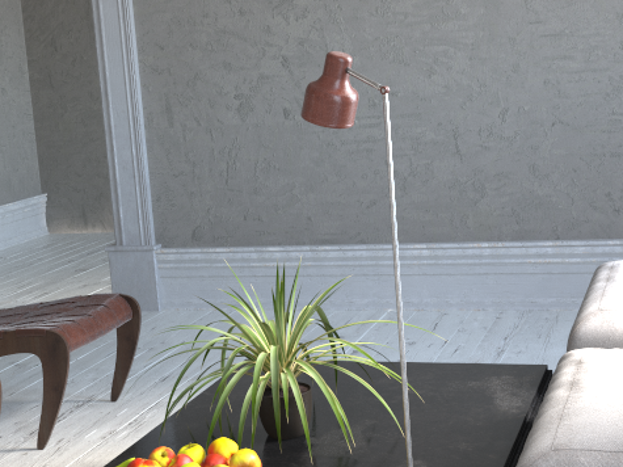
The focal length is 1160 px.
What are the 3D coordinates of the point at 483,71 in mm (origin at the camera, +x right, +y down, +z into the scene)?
(696, -659, 4776)

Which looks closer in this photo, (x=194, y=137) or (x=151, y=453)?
(x=151, y=453)

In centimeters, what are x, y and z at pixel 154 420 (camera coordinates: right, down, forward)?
(-51, 60, 372)

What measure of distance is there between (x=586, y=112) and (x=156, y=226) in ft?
6.48

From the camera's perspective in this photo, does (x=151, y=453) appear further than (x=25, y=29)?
No

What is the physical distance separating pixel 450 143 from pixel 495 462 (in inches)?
105

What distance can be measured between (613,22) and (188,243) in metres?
2.07

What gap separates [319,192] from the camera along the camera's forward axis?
16.7 feet

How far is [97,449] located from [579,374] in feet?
5.53

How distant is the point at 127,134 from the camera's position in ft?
17.3

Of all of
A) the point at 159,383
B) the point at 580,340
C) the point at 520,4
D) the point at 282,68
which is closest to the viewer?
the point at 580,340

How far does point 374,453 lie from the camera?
2.44 m

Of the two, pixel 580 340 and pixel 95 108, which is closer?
pixel 580 340

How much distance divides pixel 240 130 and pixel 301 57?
428 mm

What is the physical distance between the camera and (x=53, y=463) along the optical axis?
3377mm

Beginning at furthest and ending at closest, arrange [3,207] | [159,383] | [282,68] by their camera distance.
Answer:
[3,207], [282,68], [159,383]

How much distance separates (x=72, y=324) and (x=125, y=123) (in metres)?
1.89

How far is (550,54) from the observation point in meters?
4.69

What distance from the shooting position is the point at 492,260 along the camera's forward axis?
486 cm

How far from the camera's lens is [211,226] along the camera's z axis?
17.3 feet

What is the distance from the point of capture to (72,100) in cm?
800

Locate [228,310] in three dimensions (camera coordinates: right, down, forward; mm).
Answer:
(-377, 349, 5272)

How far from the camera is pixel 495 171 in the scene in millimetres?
4833
